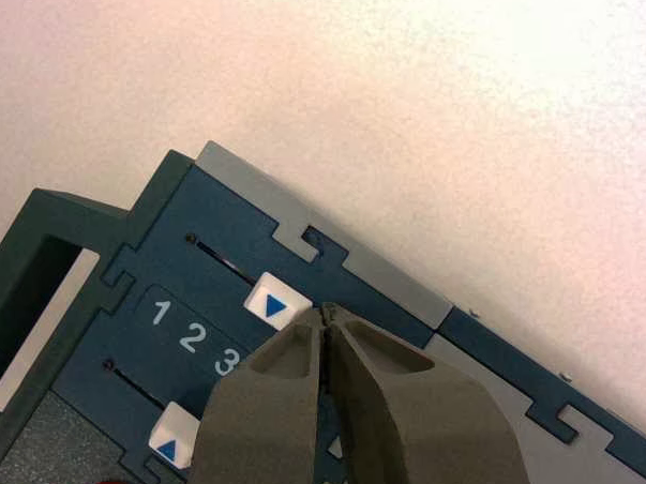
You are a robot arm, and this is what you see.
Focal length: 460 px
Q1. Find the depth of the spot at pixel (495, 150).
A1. 9.1 in

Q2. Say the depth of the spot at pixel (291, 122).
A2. 9.4 in

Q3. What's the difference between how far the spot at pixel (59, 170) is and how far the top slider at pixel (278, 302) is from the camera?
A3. 3.8 in

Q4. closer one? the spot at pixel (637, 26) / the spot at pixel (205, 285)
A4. The spot at pixel (205, 285)

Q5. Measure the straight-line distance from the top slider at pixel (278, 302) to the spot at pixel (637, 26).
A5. 8.7 in

